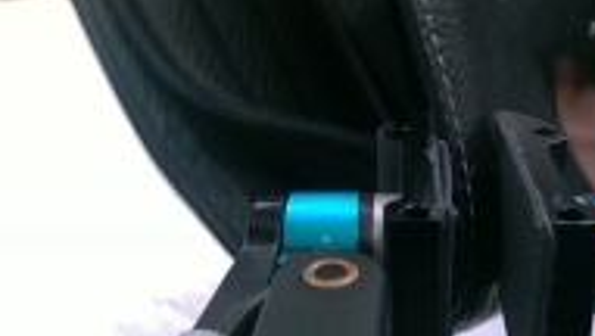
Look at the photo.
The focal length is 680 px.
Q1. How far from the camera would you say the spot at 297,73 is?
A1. 14.5 cm

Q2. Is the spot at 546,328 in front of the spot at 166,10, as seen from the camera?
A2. yes

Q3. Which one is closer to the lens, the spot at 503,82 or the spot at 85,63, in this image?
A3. the spot at 503,82

